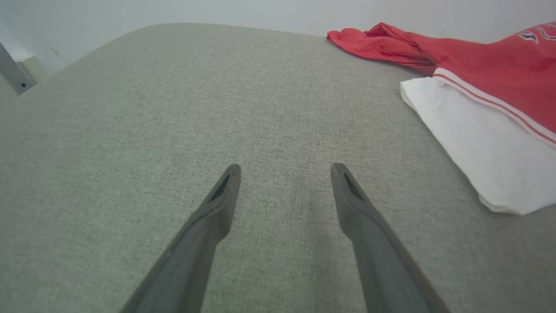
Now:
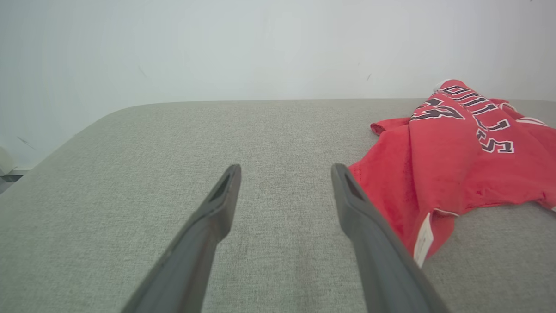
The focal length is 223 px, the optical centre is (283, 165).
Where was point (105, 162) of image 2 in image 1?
[131, 74]
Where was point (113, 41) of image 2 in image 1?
out of view
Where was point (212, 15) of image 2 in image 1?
out of view
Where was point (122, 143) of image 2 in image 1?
[152, 56]
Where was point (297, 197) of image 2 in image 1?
[371, 152]
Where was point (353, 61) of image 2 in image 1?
[435, 6]
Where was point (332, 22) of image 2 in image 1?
out of view
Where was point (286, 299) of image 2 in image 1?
[353, 283]
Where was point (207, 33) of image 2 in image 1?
out of view
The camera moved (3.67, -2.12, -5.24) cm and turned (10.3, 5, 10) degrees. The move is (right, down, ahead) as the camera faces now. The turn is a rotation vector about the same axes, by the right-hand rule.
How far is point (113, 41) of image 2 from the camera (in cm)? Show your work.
In image 1: out of view, so can't triangulate
Depth by eye ≈ 52.4 cm
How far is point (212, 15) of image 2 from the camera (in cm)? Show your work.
In image 1: out of view, so can't triangulate
Depth by eye ≈ 50.7 cm
